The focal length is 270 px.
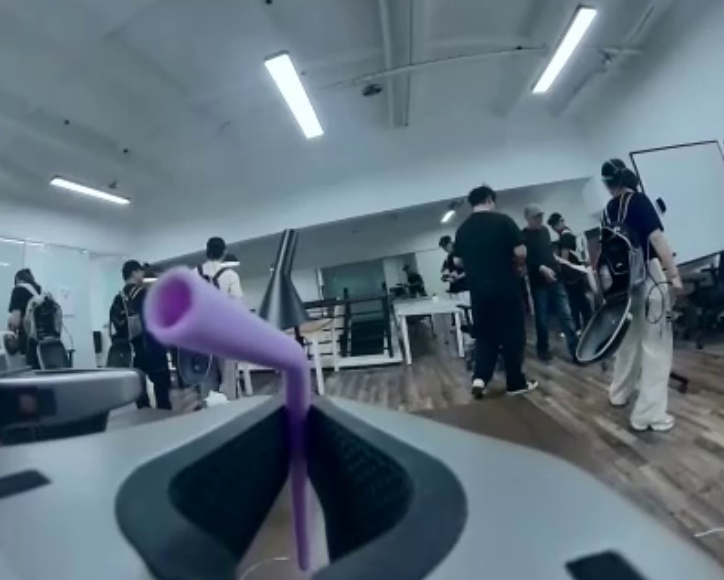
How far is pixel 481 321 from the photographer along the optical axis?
229.1 cm

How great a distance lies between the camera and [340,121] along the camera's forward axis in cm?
356.3

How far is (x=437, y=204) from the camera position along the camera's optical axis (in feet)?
12.732

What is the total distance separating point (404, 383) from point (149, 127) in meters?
4.553

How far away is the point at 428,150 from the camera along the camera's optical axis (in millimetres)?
3741

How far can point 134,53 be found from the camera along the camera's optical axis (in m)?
1.560

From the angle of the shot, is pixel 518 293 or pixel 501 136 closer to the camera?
pixel 518 293

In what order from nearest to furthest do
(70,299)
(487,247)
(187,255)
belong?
(487,247) < (70,299) < (187,255)

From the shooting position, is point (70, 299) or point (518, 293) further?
point (70, 299)

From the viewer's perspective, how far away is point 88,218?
3.214 m

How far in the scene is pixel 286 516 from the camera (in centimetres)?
35.2

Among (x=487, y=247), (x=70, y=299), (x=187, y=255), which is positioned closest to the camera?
(x=487, y=247)

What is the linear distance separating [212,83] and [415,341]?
16.046 ft

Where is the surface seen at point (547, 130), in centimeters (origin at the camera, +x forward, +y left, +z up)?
(350.5, -287.6, 227.6)

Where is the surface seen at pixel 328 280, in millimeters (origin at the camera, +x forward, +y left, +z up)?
(5291, 645, 173)

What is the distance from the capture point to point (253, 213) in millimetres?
4035

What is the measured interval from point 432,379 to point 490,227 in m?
1.639

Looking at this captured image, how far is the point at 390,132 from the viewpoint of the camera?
3.770 m

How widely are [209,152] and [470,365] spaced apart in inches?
185.83

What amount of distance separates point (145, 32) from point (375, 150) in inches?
127.02

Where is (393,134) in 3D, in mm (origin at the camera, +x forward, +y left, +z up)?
(3770, -537, 2277)

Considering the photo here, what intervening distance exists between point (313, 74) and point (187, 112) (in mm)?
1696
